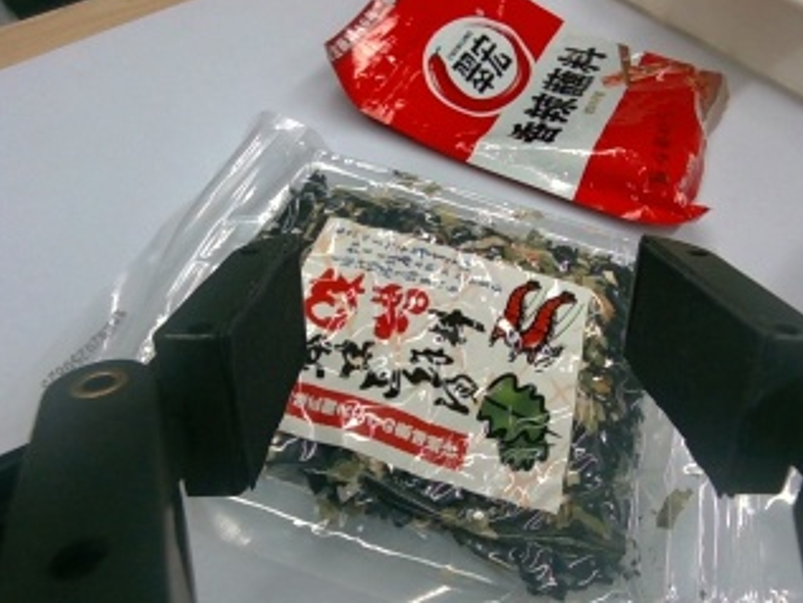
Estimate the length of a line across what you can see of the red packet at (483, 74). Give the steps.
Real size ≈ 20.4 cm
Edges: (351, 25), (702, 156)
Apparent size = √((702 − 351)² + (156 − 25)²) = 375 px
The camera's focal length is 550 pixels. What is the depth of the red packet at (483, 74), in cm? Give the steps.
Distance from the camera = focal length × real size / apparent size = 550 × 20.4 / 375 = 29.9 cm
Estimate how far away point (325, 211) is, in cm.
25.0
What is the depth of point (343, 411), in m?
0.19
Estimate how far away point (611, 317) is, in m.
0.23
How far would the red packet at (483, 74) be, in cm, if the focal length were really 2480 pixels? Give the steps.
Distance from the camera = focal length × real size / apparent size = 2480 × 20.4 / 375 = 134.9 cm
